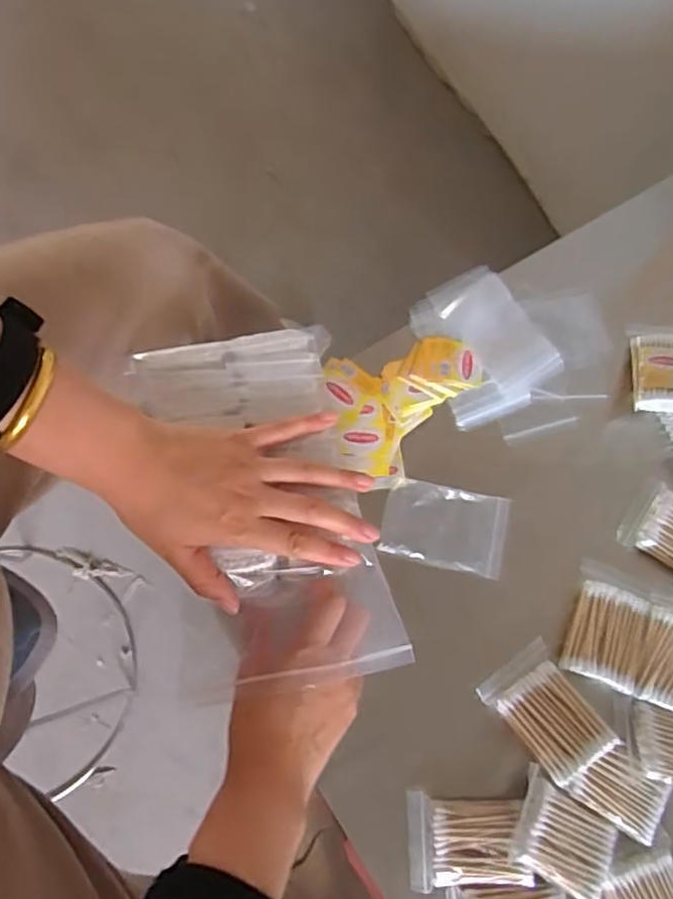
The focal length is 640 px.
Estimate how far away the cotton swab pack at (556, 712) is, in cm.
47.8
